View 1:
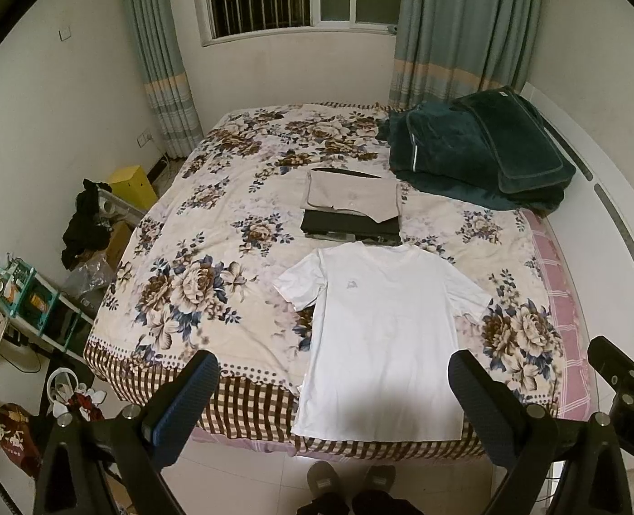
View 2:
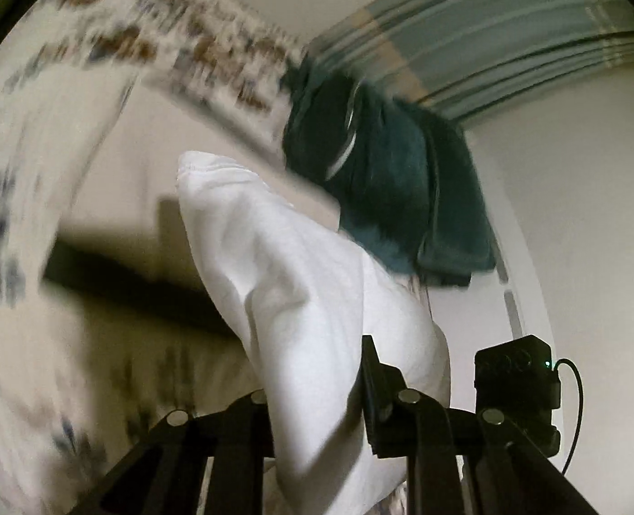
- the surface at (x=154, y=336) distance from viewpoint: 26.9 cm
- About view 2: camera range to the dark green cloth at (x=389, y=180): 67.3 cm
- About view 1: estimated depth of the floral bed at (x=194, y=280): 87.2 cm
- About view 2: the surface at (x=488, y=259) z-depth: 98.2 cm
